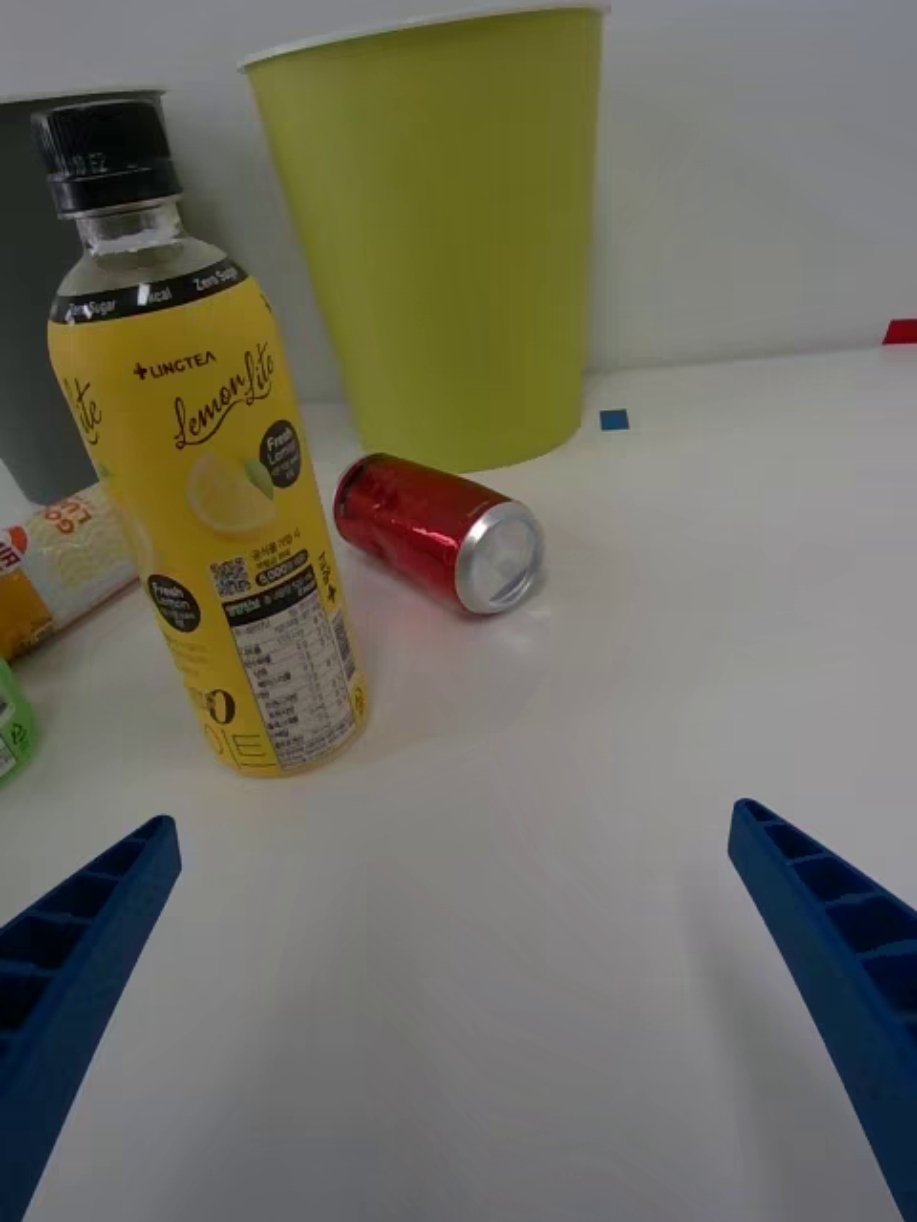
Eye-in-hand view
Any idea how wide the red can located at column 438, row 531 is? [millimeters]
The red can located at column 438, row 531 has a width of 57 mm.
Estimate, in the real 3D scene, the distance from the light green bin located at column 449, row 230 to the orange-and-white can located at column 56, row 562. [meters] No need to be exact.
A straight line from the light green bin located at column 449, row 230 to the orange-and-white can located at column 56, row 562 would be 0.26 m long.
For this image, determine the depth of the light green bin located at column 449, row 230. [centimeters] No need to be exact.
The z-distance from the camera to the light green bin located at column 449, row 230 is 39 cm.
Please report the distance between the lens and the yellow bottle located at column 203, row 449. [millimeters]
The range from the camera to the yellow bottle located at column 203, row 449 is 202 mm.
